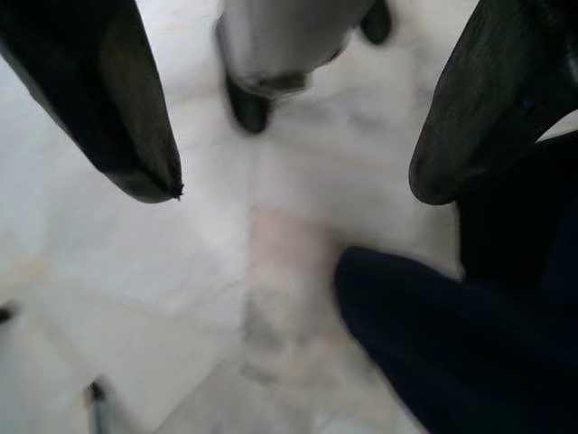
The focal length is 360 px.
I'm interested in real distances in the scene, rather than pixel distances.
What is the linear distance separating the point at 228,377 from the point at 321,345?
0.158 meters

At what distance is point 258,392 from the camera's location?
0.581 meters

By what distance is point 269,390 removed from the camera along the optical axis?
58.4cm

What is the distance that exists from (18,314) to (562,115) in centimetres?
64.8

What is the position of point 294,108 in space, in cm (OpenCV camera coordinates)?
(0.9, -18.0, 55.4)

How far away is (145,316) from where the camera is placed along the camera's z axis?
54.4 cm

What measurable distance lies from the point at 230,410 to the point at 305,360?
0.144m

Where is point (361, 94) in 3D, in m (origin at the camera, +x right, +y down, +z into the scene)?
(0.116, -0.208, 0.570)

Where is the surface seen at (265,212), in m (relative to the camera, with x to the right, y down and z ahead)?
(-0.037, -0.019, 0.562)

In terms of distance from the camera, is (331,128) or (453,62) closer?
(453,62)

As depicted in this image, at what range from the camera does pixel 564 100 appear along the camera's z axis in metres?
0.060

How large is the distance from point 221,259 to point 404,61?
0.430m

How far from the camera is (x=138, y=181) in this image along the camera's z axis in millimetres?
79

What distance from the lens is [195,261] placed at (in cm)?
55.1

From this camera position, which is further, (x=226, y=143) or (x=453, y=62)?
(x=226, y=143)

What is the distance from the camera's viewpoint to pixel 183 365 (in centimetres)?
55.7

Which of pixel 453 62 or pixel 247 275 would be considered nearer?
pixel 453 62

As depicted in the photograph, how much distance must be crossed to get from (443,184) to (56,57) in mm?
86

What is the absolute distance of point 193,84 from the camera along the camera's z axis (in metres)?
0.527

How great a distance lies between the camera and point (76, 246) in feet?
1.723

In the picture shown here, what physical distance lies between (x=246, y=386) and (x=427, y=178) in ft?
1.850
